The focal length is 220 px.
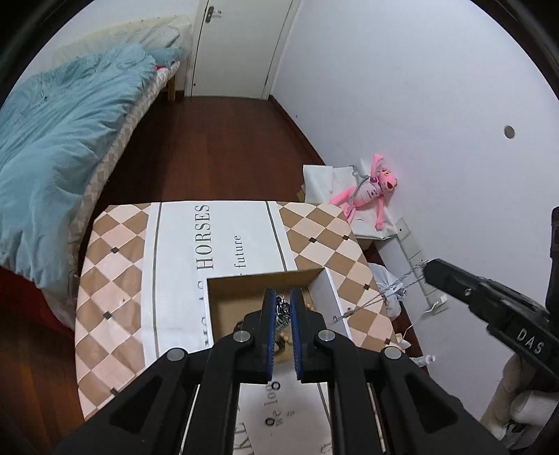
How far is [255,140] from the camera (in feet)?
4.733

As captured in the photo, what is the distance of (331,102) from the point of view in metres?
1.148

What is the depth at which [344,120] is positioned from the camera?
107.4cm

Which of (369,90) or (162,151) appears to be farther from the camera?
(162,151)

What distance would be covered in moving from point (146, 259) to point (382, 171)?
0.907 m

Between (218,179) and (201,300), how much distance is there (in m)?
0.933

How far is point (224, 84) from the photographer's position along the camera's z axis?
1.764 m

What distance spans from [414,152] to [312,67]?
1133 millimetres

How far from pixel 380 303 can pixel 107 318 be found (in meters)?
0.490

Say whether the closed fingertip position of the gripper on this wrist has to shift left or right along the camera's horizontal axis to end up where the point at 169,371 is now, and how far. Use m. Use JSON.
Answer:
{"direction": "left", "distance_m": 0.039}

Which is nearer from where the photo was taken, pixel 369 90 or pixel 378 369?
pixel 378 369

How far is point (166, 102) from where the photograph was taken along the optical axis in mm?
1583

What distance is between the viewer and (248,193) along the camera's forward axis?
1108 millimetres

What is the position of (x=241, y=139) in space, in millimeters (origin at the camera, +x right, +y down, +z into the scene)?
(-282, -706, 1411)

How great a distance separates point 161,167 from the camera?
1.053 metres

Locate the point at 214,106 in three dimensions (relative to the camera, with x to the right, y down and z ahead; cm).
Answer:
(-62.7, -123.6, 168.0)

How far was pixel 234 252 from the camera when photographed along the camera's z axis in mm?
368

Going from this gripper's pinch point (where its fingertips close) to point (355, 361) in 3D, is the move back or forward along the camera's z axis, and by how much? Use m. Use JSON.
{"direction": "back", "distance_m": 0.066}

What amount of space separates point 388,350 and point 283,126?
1.926 metres

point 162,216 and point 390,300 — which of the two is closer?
point 162,216

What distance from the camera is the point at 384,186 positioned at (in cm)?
80.5

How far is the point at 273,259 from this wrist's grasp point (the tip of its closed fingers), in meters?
0.251

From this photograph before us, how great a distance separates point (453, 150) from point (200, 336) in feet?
3.000

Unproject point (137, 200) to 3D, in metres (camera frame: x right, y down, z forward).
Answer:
(-0.713, -0.186, 0.883)

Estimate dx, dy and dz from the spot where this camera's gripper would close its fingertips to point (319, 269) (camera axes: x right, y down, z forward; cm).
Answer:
(5.7, 1.3, 18.4)

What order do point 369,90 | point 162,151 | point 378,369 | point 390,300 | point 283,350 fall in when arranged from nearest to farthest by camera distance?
point 378,369 < point 283,350 < point 390,300 < point 369,90 < point 162,151

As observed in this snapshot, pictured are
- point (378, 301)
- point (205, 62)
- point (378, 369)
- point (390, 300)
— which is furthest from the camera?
point (205, 62)
